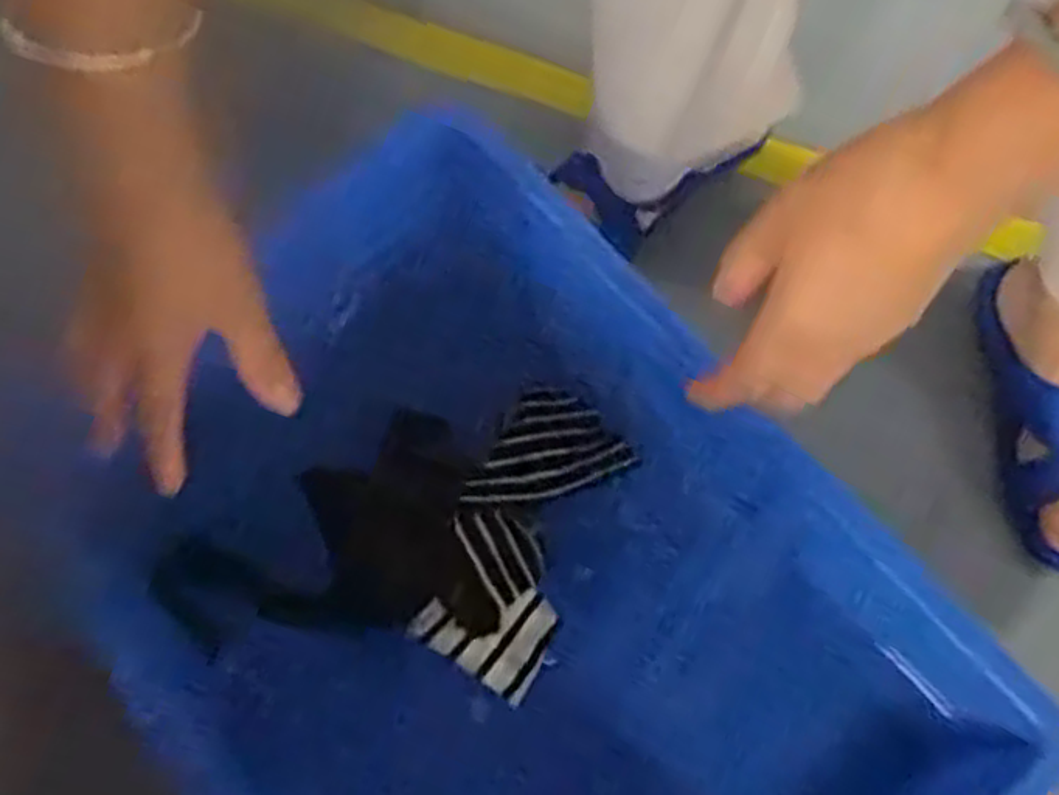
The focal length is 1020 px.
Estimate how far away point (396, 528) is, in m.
0.636
